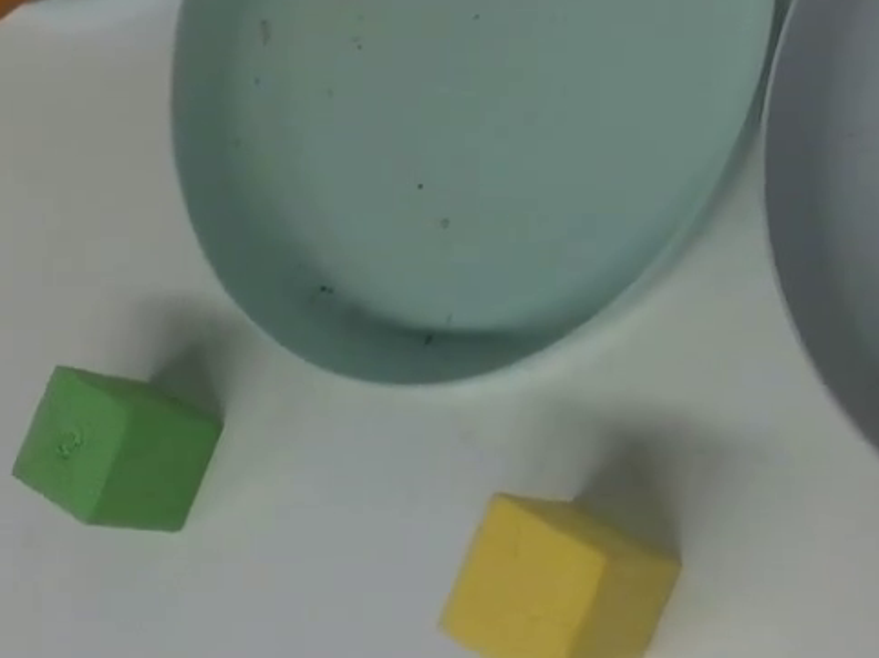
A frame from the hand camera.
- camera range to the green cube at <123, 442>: 445 millimeters
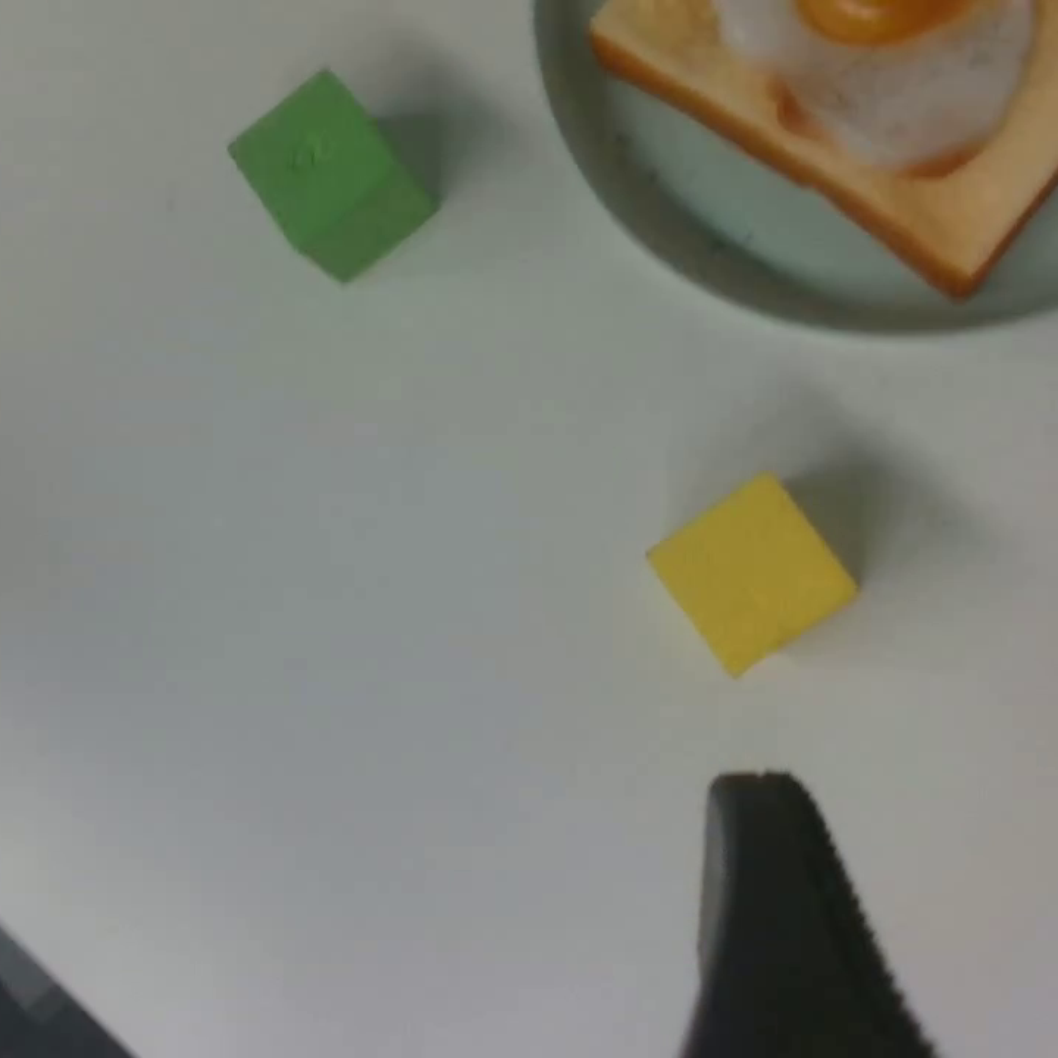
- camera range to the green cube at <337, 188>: 339 millimeters
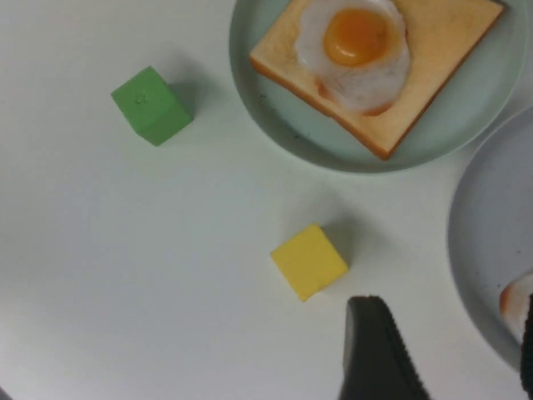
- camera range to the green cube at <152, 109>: 345 millimeters
